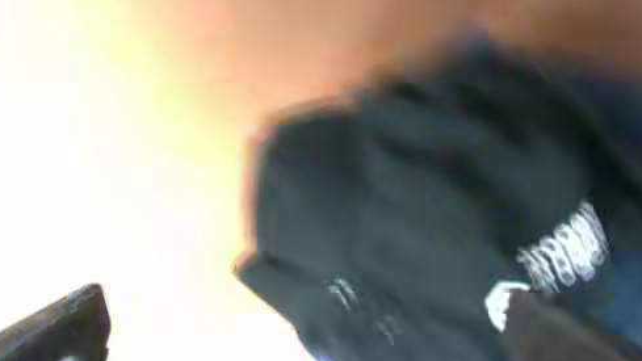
In the pointing direction, the distance still to close between the jaws and the crumpled navy fabric garment @ (427,217) is 12.4 centimeters.
The lateral shift required before the jaws line up with the crumpled navy fabric garment @ (427,217) is 5.9 centimeters to the right.
The Euclidean distance from the gripper fingertips to the small white printed logo @ (563,248) is 16.5 centimeters.
